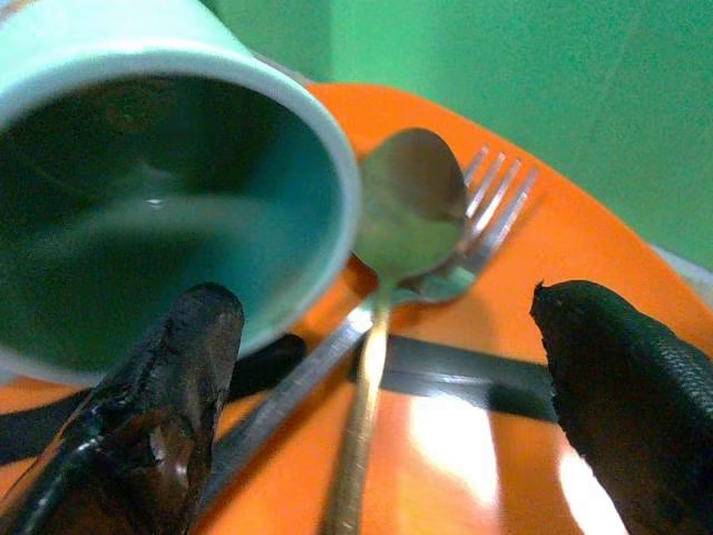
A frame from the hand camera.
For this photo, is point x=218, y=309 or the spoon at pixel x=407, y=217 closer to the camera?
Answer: point x=218, y=309
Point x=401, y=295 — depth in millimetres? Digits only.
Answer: 143
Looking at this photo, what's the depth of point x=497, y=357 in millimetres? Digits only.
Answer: 135
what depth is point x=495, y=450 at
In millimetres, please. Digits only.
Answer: 116
